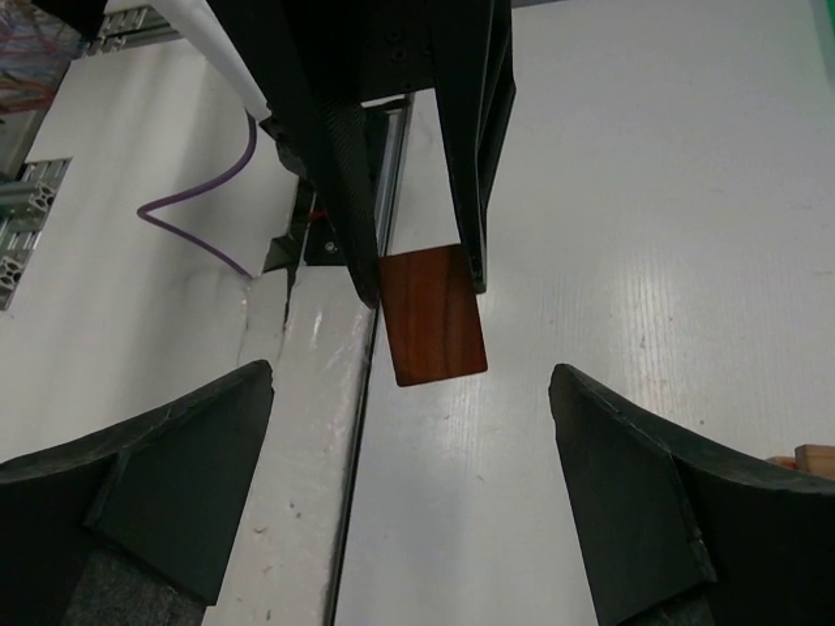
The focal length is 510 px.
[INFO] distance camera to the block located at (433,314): 16.1 cm.
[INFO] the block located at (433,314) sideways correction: Right: 0.7 cm.
